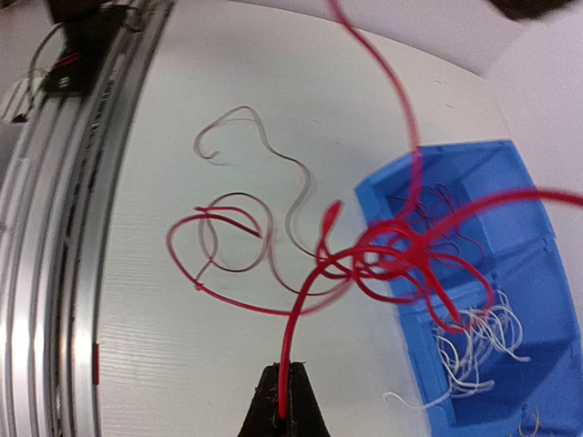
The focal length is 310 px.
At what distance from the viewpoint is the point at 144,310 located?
0.276 m

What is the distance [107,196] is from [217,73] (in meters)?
0.222

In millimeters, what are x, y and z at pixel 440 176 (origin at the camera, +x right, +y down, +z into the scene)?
(194, -54, 356)

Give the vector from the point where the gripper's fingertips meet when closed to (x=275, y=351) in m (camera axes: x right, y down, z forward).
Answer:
(-0.009, 0.081, 0.201)

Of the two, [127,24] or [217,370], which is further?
[127,24]

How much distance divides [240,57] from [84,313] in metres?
0.390

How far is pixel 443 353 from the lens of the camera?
326 mm

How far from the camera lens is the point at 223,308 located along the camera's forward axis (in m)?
0.297

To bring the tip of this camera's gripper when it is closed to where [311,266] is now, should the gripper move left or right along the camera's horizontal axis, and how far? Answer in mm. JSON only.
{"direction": "right", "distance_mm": 30}

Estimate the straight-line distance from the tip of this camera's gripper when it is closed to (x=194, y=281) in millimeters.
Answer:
224

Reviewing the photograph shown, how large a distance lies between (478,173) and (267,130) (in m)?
0.310

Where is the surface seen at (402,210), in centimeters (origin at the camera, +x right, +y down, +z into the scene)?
(15.0, -1.1, 38.4)

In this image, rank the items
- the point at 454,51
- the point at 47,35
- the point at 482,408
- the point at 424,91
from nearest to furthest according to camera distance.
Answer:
the point at 482,408 → the point at 47,35 → the point at 424,91 → the point at 454,51

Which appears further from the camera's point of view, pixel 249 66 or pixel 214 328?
pixel 249 66

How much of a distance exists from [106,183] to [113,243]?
70 mm

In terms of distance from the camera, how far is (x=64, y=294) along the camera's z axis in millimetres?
253

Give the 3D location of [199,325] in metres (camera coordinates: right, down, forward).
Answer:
(-0.083, 0.104, 0.286)

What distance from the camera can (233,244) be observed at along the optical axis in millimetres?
322

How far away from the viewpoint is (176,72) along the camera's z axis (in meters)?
0.380

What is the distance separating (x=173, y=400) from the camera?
0.832ft

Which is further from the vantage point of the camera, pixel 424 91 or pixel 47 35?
pixel 424 91

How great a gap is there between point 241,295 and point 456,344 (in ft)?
0.906

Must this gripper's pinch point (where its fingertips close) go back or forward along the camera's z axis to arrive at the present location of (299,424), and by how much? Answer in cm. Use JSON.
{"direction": "back", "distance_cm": 3.3}

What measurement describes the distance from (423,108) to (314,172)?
0.856 feet

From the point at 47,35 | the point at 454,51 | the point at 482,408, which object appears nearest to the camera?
the point at 482,408

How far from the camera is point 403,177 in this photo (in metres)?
0.322

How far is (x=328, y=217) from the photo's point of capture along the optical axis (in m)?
0.360
